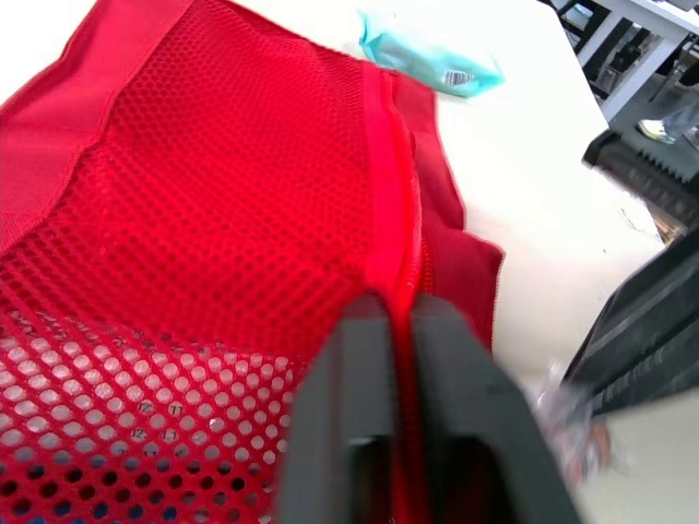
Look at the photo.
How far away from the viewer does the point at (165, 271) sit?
The camera is 11.0 cm from the point at (165, 271).
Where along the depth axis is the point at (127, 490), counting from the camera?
Approximately 8.7 cm.
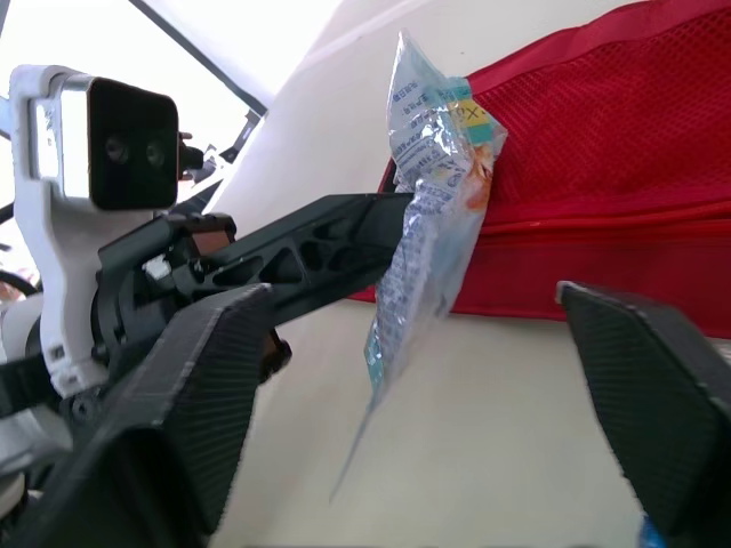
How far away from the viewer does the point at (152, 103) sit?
The camera is 15.5 cm from the point at (152, 103).
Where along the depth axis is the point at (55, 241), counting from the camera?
Approximately 13.8 cm.
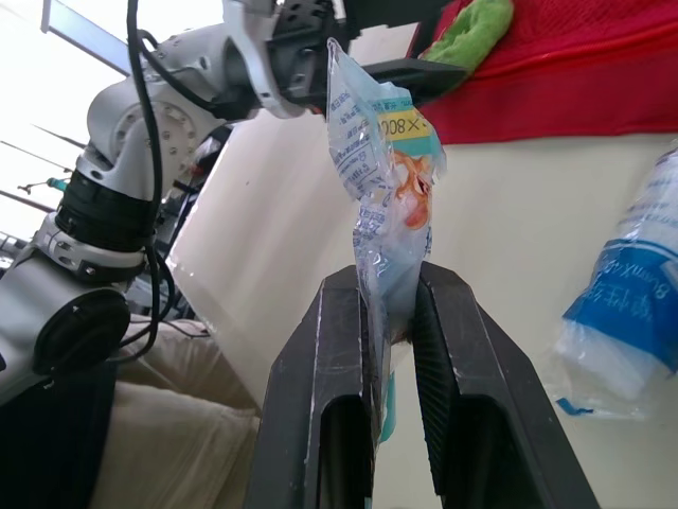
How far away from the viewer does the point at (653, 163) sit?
The camera is 16.3 cm from the point at (653, 163).
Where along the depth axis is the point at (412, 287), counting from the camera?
Approximately 7.9 cm.
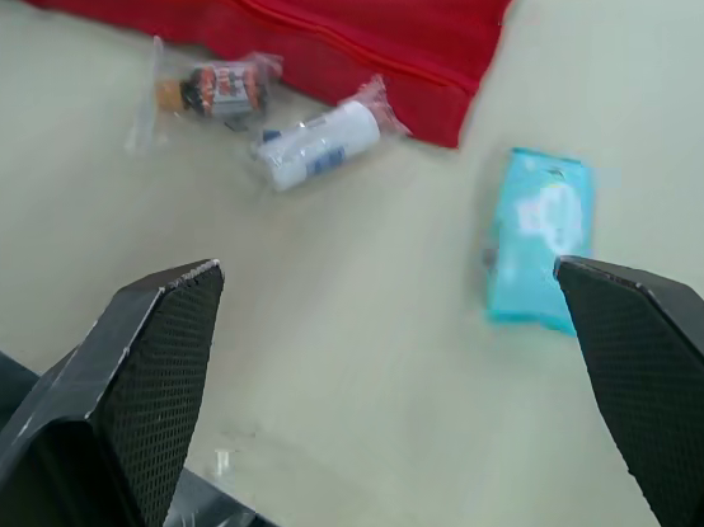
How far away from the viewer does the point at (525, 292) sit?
The camera is 22.2 cm from the point at (525, 292).
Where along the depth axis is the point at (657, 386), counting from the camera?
Approximately 7.2 cm.
